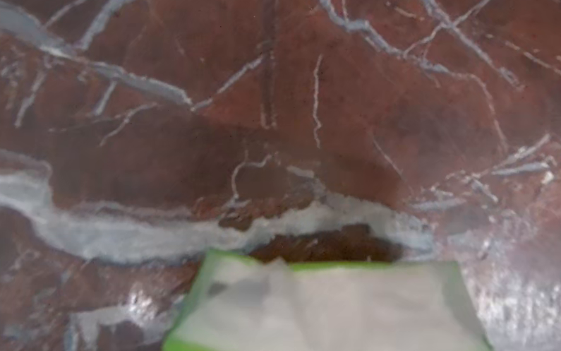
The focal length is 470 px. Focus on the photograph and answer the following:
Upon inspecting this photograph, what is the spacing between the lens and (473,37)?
0.308ft

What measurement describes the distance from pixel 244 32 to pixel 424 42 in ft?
0.123

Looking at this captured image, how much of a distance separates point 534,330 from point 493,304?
0.012 metres

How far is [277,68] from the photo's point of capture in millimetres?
97

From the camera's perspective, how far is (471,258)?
107mm

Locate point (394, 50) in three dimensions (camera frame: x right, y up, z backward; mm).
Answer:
(24, 25, -95)

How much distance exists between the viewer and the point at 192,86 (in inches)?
3.85

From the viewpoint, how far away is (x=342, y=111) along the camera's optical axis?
9.9 cm

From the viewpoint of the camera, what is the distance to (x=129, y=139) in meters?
0.101

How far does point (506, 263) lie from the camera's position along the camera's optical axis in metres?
0.107

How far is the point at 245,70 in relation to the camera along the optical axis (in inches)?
3.81

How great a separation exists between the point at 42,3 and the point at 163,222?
47mm

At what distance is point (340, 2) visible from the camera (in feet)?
0.304

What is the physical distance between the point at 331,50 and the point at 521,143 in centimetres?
4.6

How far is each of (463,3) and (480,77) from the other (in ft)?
0.050

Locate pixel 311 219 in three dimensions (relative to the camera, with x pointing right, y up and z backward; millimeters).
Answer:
(7, -8, -105)

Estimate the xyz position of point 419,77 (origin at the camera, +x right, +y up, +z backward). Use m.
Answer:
(0.030, 0.020, -0.096)

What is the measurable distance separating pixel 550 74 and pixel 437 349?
0.061 metres
